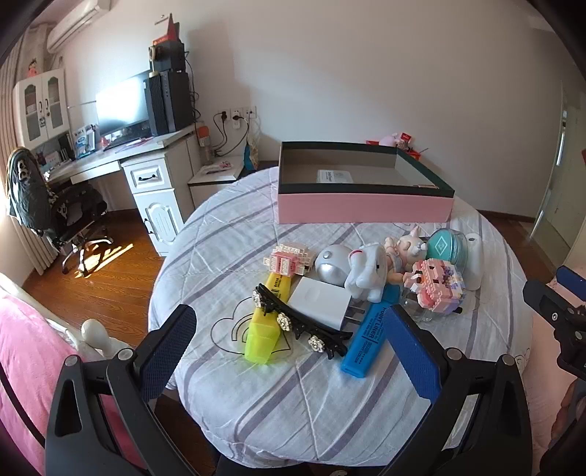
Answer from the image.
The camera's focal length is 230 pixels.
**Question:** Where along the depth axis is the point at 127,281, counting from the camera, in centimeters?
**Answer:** Somewhere near 114.6 cm.

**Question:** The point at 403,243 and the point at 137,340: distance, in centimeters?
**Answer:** About 118.0 cm, straight-line.

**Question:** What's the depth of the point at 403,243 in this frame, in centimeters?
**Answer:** Around 22.0 cm.

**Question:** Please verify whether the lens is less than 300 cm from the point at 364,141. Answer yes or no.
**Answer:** yes

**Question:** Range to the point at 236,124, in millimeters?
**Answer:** It's roughly 1306 mm from the lens.

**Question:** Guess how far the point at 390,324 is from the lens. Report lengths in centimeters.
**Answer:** The depth is 9.7 cm.

